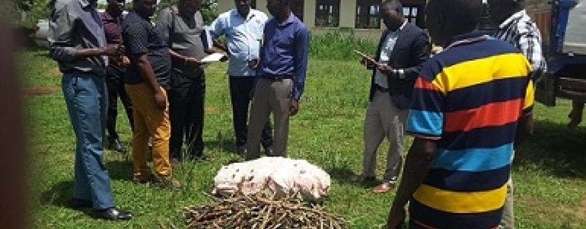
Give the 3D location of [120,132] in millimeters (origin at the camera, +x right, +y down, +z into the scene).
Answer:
(-2163, 226, 7312)

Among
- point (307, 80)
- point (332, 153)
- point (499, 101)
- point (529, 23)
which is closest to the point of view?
point (499, 101)

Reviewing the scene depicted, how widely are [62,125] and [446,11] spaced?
6196 millimetres

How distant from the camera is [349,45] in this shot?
776 inches

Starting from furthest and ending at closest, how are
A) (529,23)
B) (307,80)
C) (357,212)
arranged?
(307,80), (357,212), (529,23)

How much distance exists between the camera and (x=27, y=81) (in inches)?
21.4

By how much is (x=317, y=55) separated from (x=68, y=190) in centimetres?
1476

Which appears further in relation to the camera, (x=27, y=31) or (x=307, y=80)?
(x=307, y=80)

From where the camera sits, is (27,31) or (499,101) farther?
(499,101)

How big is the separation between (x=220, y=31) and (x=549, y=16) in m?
3.75

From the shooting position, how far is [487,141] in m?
2.39

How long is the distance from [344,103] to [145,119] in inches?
218

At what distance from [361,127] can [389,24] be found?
3.22 metres

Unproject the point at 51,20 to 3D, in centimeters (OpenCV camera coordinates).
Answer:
(-163, -63, 393)

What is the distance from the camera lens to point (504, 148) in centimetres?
247

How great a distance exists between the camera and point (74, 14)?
12.7 feet

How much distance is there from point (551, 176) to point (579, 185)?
1.02ft

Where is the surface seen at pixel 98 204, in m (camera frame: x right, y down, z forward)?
(-1.40, 0.65, 4.21)

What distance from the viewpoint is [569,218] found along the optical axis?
4.84 metres

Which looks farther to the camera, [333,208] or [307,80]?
[307,80]

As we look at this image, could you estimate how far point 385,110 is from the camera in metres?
5.12

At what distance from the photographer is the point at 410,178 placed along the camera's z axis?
242cm

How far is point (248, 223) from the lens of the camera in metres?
3.93
